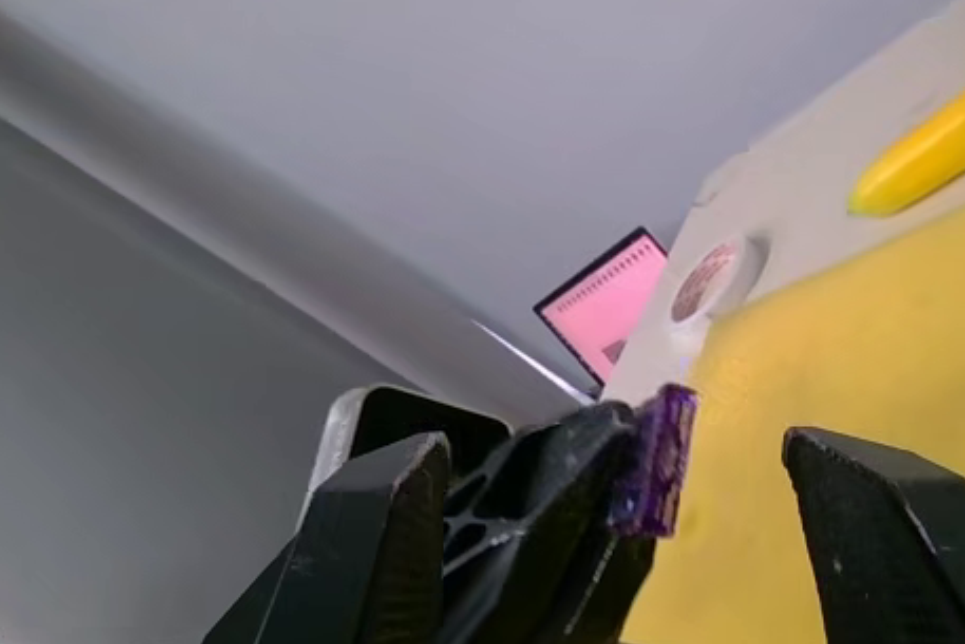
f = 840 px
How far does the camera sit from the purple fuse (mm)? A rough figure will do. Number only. 111
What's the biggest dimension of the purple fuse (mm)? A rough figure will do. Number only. 21
